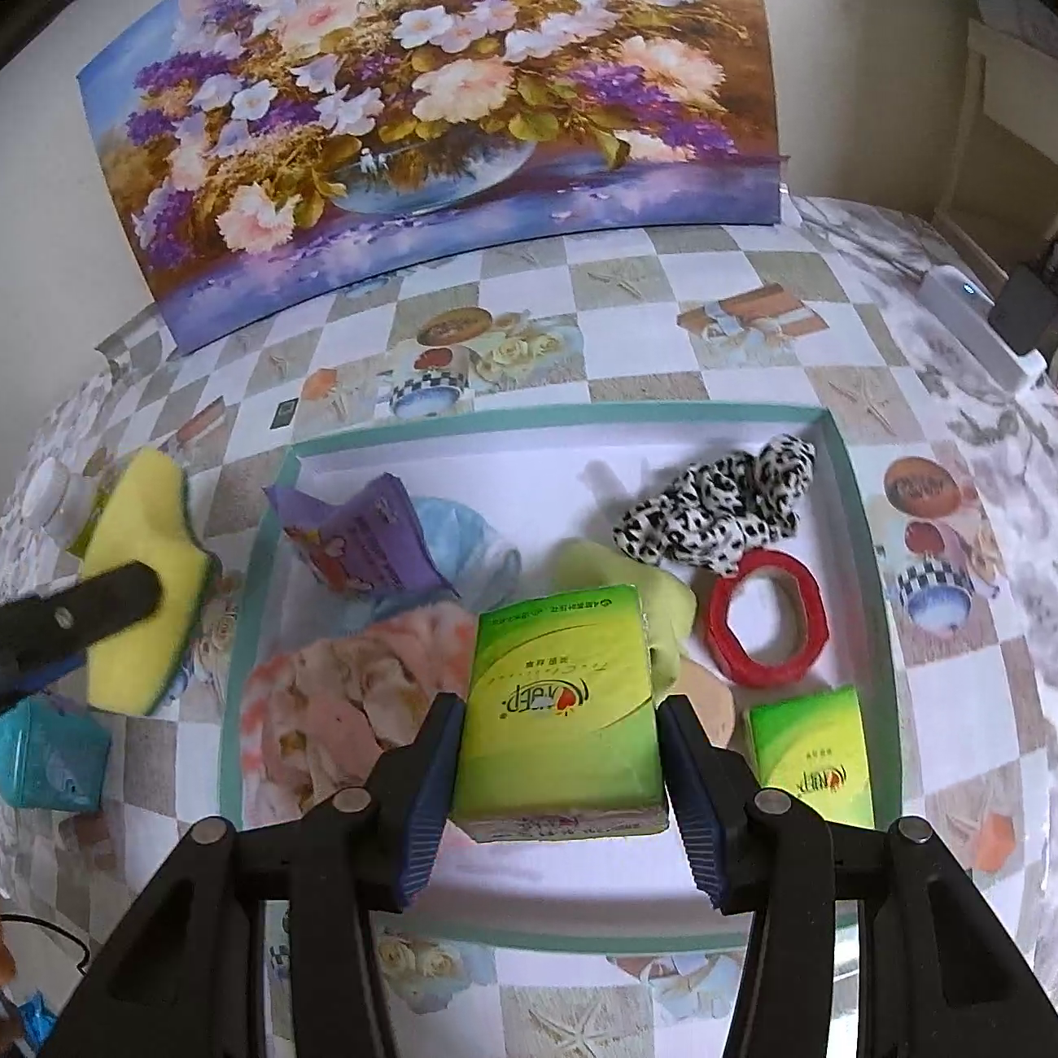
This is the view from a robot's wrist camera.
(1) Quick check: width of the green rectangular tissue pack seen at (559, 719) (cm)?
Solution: 4.3 cm
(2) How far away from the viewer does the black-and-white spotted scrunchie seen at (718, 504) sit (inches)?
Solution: 7.9 in
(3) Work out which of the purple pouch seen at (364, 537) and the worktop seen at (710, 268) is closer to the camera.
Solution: the purple pouch
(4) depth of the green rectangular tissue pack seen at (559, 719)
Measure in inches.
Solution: 4.2 in
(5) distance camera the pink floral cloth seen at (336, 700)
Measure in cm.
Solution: 16.0 cm
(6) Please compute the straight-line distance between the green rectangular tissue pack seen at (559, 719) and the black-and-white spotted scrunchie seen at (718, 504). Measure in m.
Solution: 0.131 m
